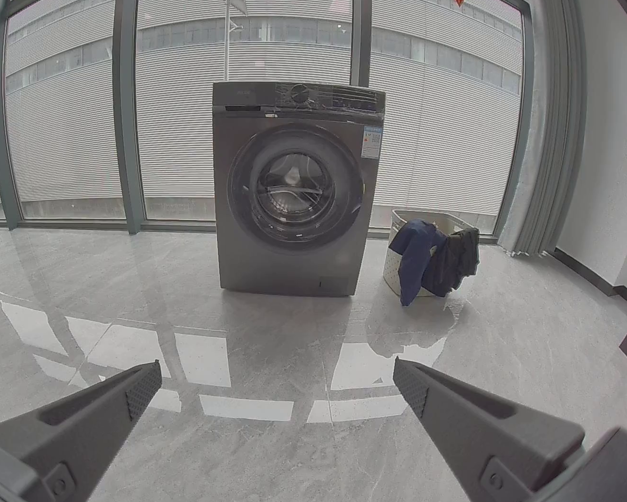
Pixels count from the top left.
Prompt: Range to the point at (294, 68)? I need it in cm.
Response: Around 127.9 centimeters.

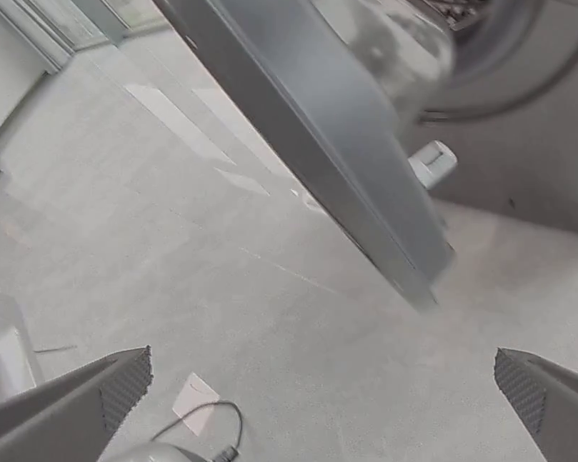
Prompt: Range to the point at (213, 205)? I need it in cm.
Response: Around 96.5 centimeters.

